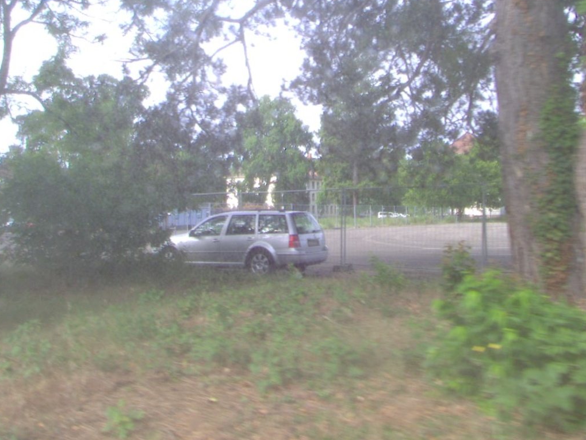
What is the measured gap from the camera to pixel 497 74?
19.7 feet

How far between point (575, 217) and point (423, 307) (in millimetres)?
2540

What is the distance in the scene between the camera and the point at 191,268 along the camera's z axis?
437 inches

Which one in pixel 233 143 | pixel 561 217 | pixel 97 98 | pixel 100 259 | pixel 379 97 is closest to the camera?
pixel 561 217

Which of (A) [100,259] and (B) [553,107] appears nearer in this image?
(B) [553,107]

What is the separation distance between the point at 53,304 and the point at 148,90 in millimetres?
3469

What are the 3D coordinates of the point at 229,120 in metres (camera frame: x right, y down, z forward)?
(-1.17, -1.73, 10.23)

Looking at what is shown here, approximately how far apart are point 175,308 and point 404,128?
7203mm

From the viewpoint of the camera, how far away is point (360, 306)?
7.08 metres

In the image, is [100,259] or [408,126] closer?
[100,259]

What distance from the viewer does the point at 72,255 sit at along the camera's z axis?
31.8 ft

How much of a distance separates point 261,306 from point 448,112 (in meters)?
6.83

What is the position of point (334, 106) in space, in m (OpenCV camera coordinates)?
(0.81, -2.13, 11.13)

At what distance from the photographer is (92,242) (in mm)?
10130

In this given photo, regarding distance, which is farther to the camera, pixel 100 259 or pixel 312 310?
pixel 100 259

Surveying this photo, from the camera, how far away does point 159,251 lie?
1078cm

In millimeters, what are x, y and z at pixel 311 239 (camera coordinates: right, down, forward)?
(387, 413, 12213)

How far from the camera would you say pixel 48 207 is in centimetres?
937

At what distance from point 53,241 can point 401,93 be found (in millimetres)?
7802

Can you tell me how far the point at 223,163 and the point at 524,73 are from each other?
6.60m

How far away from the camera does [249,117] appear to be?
10.4 meters

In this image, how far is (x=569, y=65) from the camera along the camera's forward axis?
5.60 metres

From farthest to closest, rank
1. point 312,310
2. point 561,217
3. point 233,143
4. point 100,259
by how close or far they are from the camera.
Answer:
point 233,143
point 100,259
point 312,310
point 561,217
